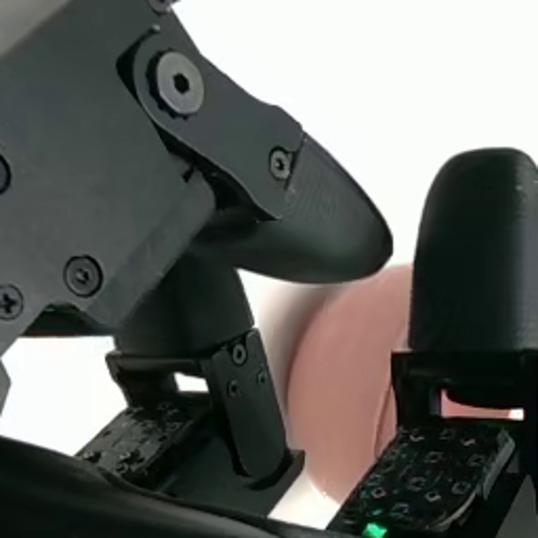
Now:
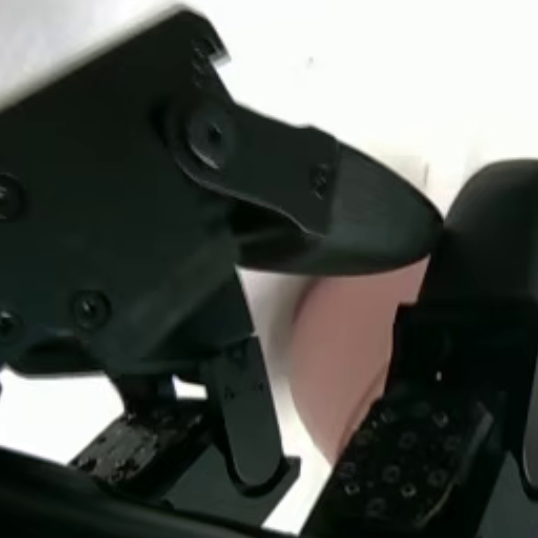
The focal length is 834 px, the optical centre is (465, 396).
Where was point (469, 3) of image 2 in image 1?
[331, 64]
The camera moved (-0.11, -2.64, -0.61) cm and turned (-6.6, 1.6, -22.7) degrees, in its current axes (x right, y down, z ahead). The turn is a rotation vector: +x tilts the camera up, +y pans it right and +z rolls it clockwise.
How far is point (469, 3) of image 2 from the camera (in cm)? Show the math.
Match in image 1: (331, 64)
Lens distortion: small
Without the rotation = (331, 64) rotated by (6.6, -1.6, 22.7) degrees = (466, -85)
Shift in y = -85 - 3 = -88 px
Pixels from centre = -85 - 396 = -481 px
Depth = (focal length × move down - pixels from centre × move ahead) / shift = (834 × (-2.64) - (-481) × (-0.61)) / (-88) = (-2201.76 - 293.41) / (-88) = -2495.17 / (-88) = 28.4 cm
